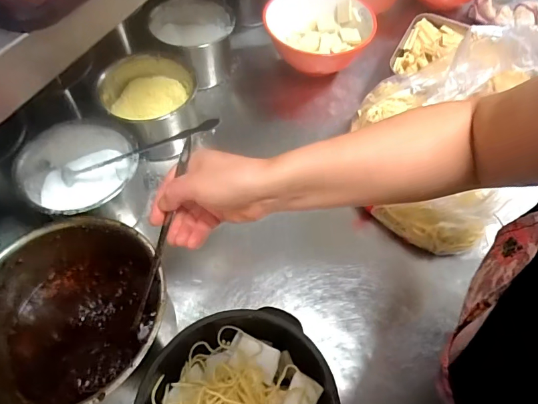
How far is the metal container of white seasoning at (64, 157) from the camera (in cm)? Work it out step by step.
Opposite edges: (13, 167), (137, 167)
Real size ~ 15.6 cm
Apparent size = 137 - 13 = 124 px
Focal length ~ 400 px
Distance from the camera = focal length * real size / apparent size = 400 * 15.6 / 124 = 50.3 cm
